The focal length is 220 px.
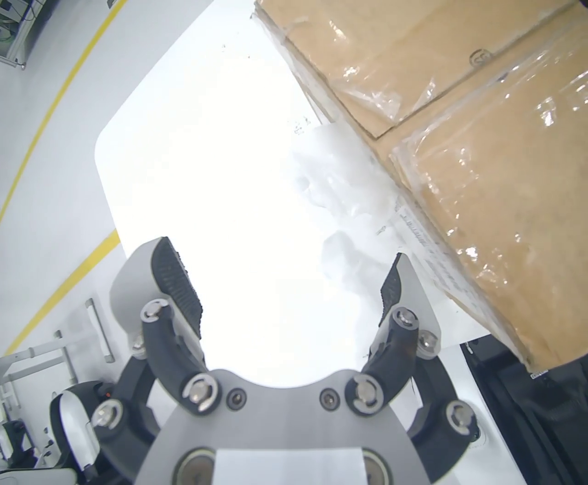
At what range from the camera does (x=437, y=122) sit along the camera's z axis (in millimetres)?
90

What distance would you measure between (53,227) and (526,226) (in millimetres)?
2520

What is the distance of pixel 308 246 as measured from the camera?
0.952ft

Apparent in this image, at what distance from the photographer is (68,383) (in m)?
1.52

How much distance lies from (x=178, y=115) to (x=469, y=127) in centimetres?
41.4

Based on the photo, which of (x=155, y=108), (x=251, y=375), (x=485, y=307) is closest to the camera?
(x=485, y=307)

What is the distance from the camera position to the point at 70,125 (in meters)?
1.50

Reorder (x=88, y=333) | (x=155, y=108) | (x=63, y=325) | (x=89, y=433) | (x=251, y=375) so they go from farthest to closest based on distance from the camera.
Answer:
(x=63, y=325)
(x=88, y=333)
(x=89, y=433)
(x=155, y=108)
(x=251, y=375)

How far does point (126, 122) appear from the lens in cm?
41.1

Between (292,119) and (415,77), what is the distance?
0.22m

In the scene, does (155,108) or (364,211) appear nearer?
(364,211)

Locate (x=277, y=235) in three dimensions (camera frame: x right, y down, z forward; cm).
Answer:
(-1.2, -1.3, 30.6)

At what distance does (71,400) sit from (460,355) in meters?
1.83

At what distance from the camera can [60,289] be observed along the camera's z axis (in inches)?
64.86

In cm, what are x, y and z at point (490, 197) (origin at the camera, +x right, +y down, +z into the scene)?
(8.3, -1.9, 8.5)

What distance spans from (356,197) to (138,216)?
1.288 feet

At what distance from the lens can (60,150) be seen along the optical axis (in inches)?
61.79

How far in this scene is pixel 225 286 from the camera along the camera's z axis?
0.34m

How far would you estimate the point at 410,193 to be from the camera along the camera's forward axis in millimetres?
98

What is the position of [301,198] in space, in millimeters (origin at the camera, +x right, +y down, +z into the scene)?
(20, -62, 290)

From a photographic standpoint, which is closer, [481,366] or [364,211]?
[364,211]

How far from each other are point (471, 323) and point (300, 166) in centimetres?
26.8
